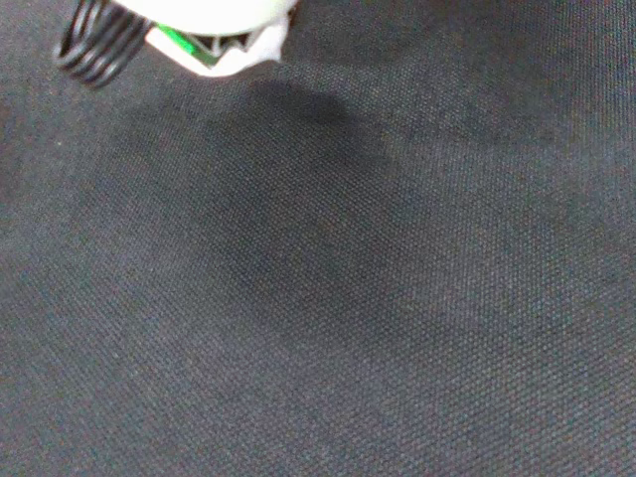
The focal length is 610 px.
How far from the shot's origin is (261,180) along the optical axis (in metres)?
0.121

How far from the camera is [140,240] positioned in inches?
4.58

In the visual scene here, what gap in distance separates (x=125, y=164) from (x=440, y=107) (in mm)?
66

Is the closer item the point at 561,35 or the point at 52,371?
the point at 52,371

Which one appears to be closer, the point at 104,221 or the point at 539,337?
the point at 539,337

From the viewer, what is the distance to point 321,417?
97 mm

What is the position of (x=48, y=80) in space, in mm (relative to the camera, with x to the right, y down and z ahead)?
(-62, -36, 140)

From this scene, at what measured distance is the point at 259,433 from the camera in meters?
0.096

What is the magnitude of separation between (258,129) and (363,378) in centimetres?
5.7

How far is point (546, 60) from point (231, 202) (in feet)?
0.235

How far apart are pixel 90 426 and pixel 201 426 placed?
0.060ft

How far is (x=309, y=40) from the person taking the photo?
0.138 meters

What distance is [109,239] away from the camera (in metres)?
0.117

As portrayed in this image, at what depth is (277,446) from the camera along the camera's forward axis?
0.312ft

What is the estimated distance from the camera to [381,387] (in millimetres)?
98

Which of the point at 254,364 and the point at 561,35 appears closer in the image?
the point at 254,364

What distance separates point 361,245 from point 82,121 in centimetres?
6.9

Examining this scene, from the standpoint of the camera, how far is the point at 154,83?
0.447 feet

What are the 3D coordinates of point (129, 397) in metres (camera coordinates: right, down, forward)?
(-0.032, 0.026, 0.101)

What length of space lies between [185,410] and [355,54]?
8.3 centimetres

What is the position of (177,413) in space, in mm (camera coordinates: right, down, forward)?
(-23, 28, 99)
